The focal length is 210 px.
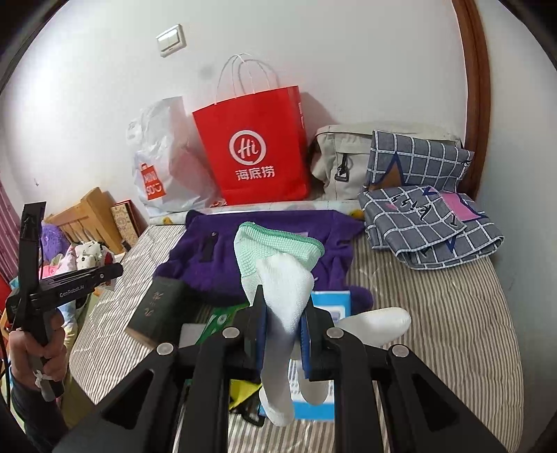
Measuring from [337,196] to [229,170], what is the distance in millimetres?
262

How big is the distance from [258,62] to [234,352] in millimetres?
569

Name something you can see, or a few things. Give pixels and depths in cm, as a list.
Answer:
- dark book [156, 310]: 26.8 cm
- white knit glove [281, 279]: 10.8 cm
- grey backpack [344, 160]: 42.6 cm

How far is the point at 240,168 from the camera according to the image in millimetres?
481

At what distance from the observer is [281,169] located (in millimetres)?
465

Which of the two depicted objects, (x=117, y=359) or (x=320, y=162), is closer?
(x=117, y=359)

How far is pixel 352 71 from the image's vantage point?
0.38 meters

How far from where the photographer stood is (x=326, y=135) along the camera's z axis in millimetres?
412

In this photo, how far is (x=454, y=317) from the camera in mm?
230

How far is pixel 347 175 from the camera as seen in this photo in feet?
1.42

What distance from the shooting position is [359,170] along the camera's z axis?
1.364 feet

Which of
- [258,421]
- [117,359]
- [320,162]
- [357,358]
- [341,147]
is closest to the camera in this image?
[357,358]

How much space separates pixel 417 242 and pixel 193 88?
640 millimetres

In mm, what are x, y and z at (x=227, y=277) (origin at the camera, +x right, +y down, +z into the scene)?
(-100, 72, 372)

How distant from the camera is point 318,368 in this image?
61 mm

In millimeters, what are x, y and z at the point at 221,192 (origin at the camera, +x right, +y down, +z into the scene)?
(-175, -126, 584)

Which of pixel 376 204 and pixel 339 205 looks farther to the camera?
pixel 339 205

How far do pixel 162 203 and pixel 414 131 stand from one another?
0.65 meters
